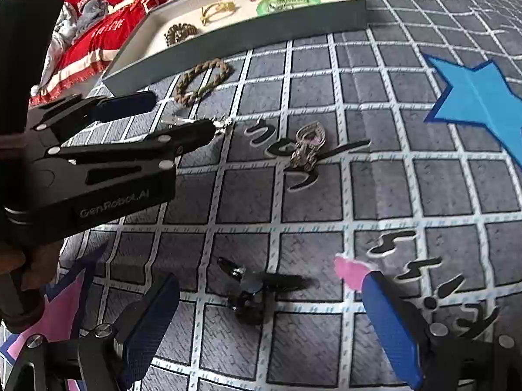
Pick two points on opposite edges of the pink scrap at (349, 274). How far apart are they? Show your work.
Physical span: about 1.4 cm
Edge pixels: (344, 284), (357, 259)
Span in the image = sqrt((357 - 344)^2 + (284 - 259)^2) = 28 px
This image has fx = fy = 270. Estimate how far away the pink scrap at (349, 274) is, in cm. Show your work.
Distance from the camera = focal length * physical span / span in the image = 270 * 1.4 / 28 = 13.5 cm
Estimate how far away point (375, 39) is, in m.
0.199
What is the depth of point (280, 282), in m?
0.129
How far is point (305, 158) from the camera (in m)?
0.154
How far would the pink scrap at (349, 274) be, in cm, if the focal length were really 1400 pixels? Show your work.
Distance from the camera = focal length * physical span / span in the image = 1400 * 1.4 / 28 = 70.0 cm
